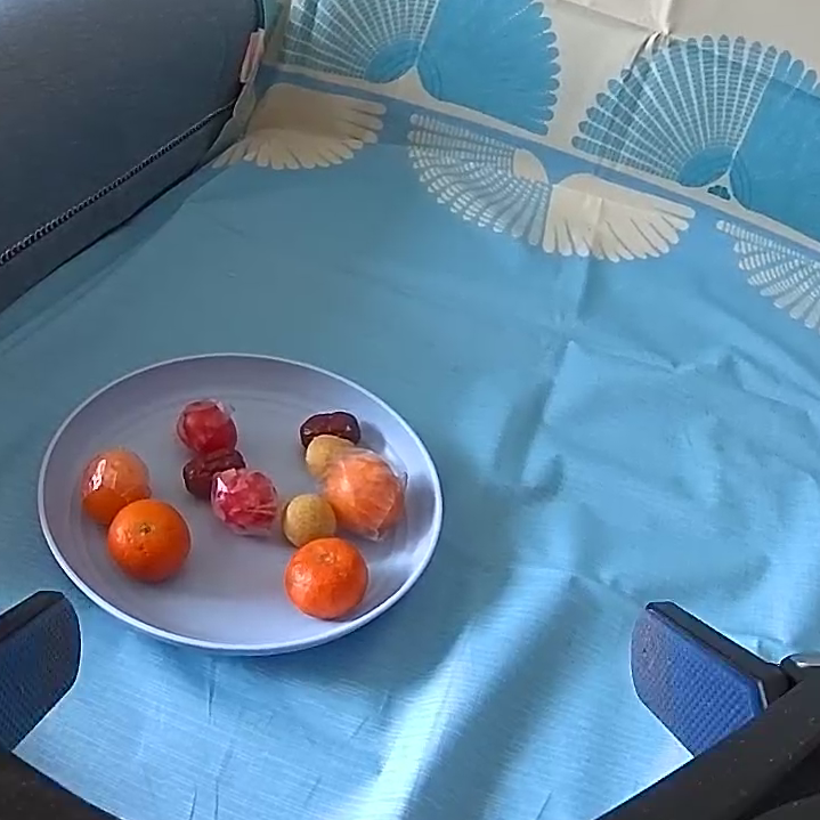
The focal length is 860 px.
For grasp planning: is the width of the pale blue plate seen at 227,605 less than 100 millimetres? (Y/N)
N
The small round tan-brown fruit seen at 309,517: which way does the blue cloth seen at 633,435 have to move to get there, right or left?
left
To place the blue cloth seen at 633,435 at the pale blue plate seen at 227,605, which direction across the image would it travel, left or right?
left
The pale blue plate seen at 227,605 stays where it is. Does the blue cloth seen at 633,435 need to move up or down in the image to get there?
down
